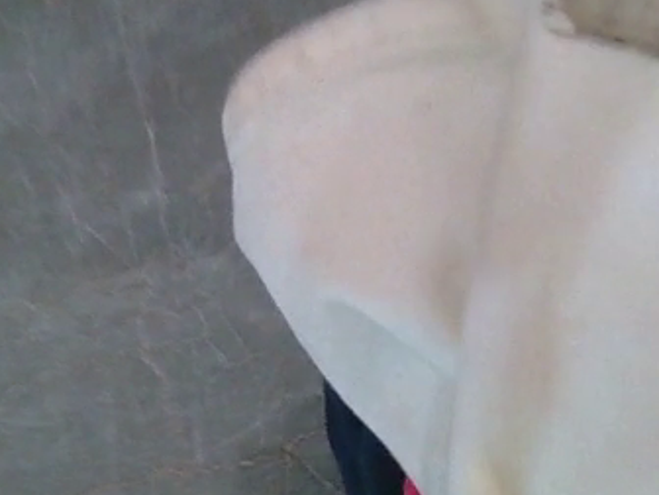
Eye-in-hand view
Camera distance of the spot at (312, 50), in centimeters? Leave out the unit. 11.4
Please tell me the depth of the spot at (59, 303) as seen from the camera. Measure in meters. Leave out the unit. 0.222
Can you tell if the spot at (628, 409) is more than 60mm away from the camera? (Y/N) Y
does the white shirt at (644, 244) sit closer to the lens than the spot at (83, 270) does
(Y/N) Y
